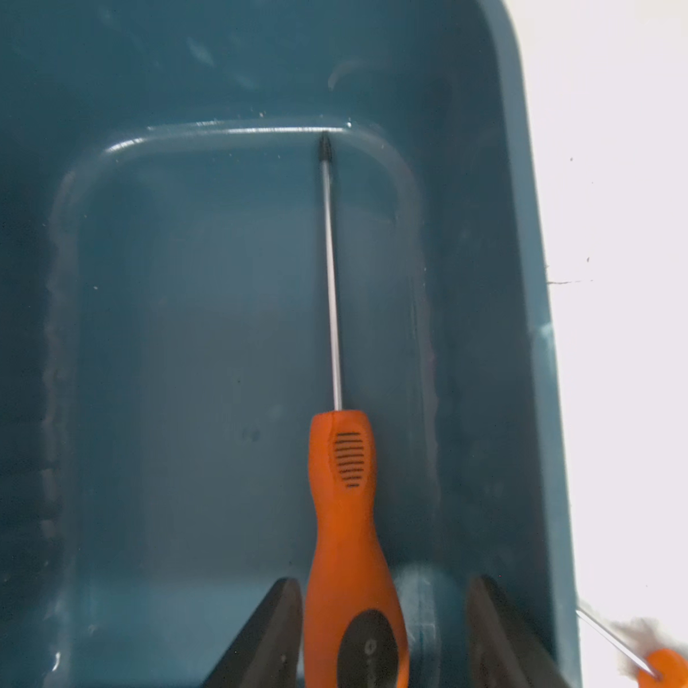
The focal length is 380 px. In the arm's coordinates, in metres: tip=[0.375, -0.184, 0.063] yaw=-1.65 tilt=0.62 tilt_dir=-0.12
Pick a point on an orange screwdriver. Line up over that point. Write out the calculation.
Orange screwdriver: pixel (341, 507)
Where the gripper would land: (361, 582)
Error right in the picture ≈ -0.005 m
Error up in the picture ≈ 0.015 m
Picture right, in the arm's axes = (cos(yaw), sin(yaw)) = (cos(-1.65), sin(-1.65)) = (-0.079, -0.997)
Picture up, in the arm's axes = (-sin(yaw), cos(yaw)) = (0.997, -0.079)
Move = error right × picture right + error up × picture up = -0.005 × (-0.079, -0.997) + 0.015 × (0.997, -0.079) = (0.015, 0.004) m
Goal = tip + move = (0.375, -0.184) + (0.015, 0.004) = (0.390, -0.180) m
Length of the move = √(0.015² + 0.004²) = 0.016 m
Already lined up (within 0.02 m)? 0.016 < 0.02, so yes
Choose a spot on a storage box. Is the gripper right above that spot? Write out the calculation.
Storage box: pixel (526, 238)
Where the gripper would land: (361, 582)
Error right in the picture ≈ 0.036 m
Error up in the picture ≈ 0.074 m
Picture right, in the arm's axes = (cos(yaw), sin(yaw)) = (cos(-1.65), sin(-1.65)) = (-0.079, -0.997)
Picture up, in the arm's axes = (-sin(yaw), cos(yaw)) = (0.997, -0.079)
Move = error right × picture right + error up × picture up = 0.036 × (-0.079, -0.997) + 0.074 × (0.997, -0.079) = (0.071, -0.042) m
Goal = tip + move = (0.375, -0.184) + (0.071, -0.042) = (0.446, -0.226) m
Length of the move = √(0.071² + (-0.042)²) = 0.082 m
Lined up (within 0.02 m)? 0.082 ≥ 0.02, so no
